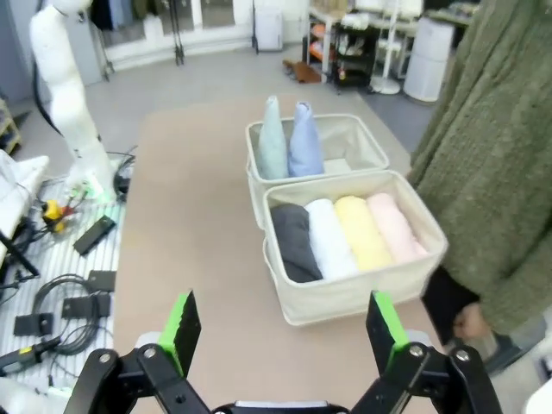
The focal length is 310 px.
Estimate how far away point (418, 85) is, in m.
2.811
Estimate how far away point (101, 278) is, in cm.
73.9
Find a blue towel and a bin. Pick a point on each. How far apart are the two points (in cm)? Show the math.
Blue towel: at (305, 161), depth ≈ 68.0 cm
Bin: at (323, 299), depth ≈ 47.2 cm
Difference across the image ≈ 24.8 cm
Depth difference = 68.0 − 47.2 = 20.8 cm
Total distance = √(difference across the image² + depth difference²) = √(24.8² + 20.8²) = 32.4 cm
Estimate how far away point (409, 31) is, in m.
2.673
